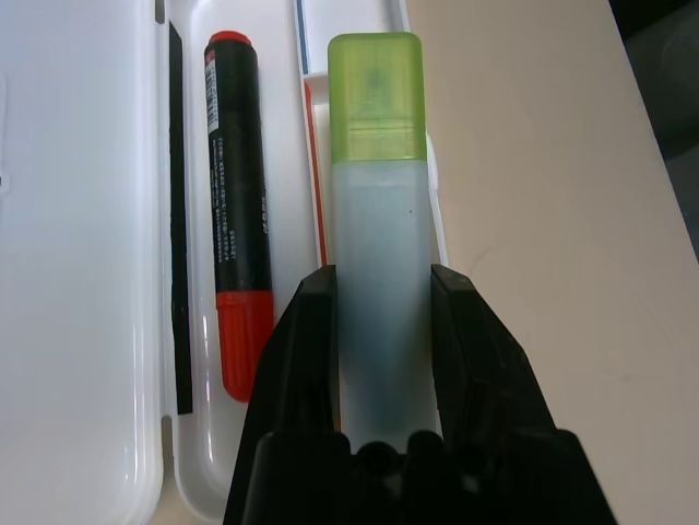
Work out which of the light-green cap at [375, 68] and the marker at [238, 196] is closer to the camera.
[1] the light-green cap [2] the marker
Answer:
[1] the light-green cap
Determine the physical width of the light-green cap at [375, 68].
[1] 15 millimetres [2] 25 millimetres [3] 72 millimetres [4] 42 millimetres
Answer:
[2] 25 millimetres
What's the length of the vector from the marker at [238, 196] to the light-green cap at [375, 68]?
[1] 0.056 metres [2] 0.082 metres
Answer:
[1] 0.056 metres
